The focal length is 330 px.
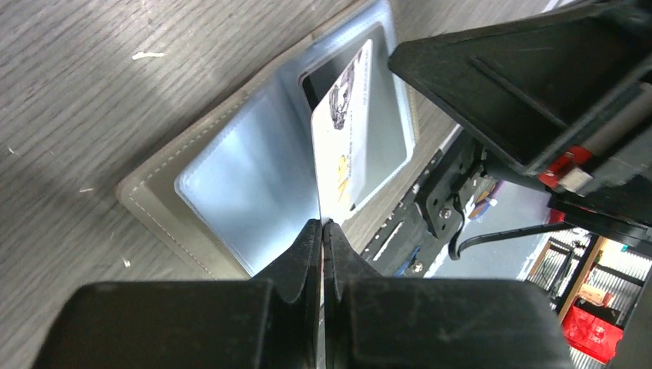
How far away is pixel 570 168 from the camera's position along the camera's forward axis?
0.431 feet

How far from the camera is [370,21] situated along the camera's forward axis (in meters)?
0.16

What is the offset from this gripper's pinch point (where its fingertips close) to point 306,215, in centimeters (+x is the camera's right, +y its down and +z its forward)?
(-0.8, -0.3, 2.0)

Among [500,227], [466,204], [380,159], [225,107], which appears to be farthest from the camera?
[500,227]

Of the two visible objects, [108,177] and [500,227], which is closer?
[108,177]

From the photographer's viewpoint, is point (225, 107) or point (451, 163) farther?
point (451, 163)

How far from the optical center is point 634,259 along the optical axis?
2681mm

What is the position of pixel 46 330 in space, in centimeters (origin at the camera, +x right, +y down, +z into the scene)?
(-9.7, 5.0, 11.5)

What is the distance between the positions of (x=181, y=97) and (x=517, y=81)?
0.13 meters

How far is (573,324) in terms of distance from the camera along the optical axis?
2129 millimetres

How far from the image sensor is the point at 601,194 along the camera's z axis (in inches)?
8.13

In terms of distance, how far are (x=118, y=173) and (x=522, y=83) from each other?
160mm

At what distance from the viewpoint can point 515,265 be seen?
23.06 inches

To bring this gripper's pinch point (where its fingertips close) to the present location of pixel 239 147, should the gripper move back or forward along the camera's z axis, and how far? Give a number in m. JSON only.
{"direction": "back", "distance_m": 0.021}

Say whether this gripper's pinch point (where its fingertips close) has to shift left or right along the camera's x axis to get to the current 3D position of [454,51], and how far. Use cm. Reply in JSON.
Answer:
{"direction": "right", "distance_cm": 5.8}

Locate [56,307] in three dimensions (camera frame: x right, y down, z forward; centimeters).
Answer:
(-9.4, 4.2, 11.5)

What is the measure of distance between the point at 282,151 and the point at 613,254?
3593 mm

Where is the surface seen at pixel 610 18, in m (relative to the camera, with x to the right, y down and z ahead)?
(0.100, -0.059, 0.116)

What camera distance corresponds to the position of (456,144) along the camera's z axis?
0.27 meters

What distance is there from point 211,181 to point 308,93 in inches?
2.18

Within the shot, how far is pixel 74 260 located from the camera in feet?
0.37

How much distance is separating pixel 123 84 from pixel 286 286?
0.09 m

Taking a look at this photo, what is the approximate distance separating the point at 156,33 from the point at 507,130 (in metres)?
0.14

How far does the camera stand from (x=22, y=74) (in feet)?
0.29

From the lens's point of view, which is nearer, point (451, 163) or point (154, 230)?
point (154, 230)

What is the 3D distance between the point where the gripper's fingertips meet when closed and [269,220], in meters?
0.02

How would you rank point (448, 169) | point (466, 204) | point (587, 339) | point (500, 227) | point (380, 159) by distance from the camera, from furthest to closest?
1. point (587, 339)
2. point (500, 227)
3. point (466, 204)
4. point (448, 169)
5. point (380, 159)
